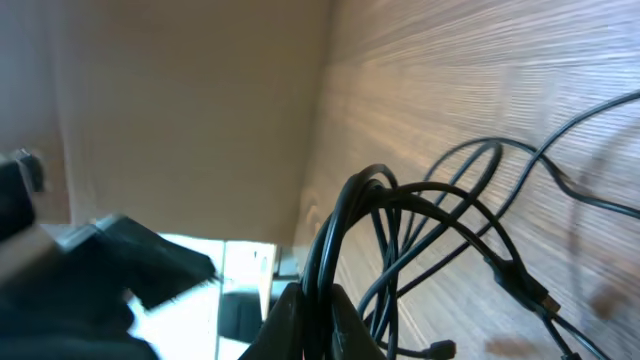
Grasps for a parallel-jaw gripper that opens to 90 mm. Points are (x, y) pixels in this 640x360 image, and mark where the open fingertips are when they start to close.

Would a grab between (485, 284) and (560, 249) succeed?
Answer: Yes

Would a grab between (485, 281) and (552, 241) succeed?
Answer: Yes

